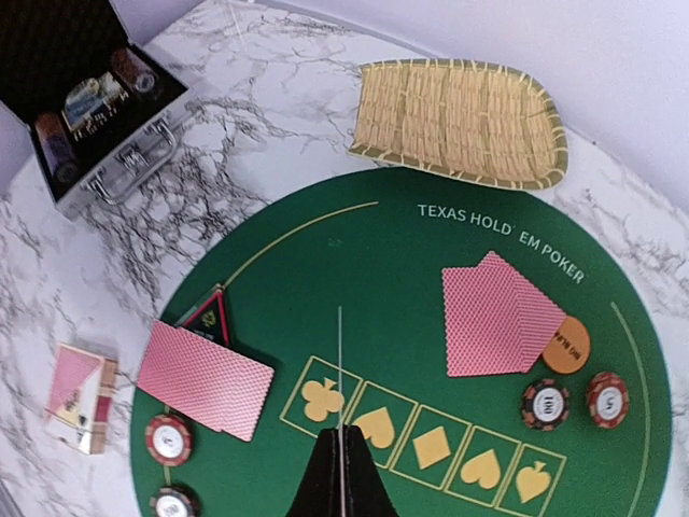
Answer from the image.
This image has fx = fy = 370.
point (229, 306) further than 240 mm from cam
Yes.

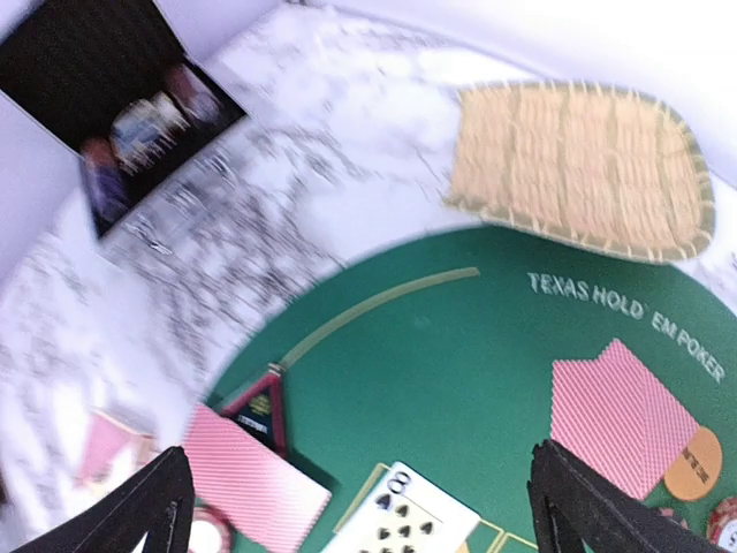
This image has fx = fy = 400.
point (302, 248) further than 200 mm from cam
Yes.

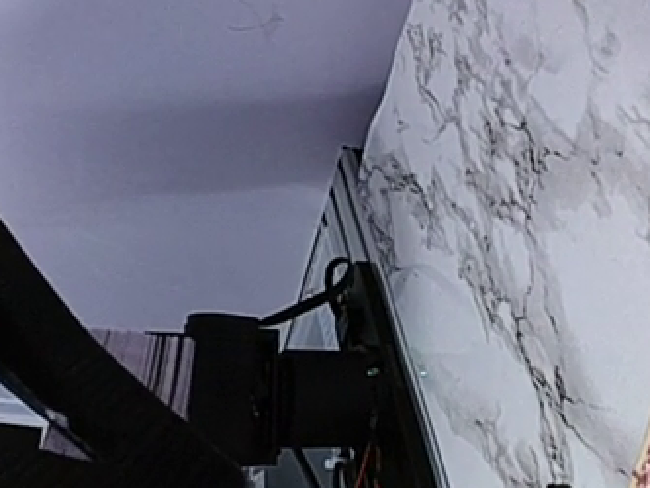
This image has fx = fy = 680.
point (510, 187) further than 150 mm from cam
Yes.

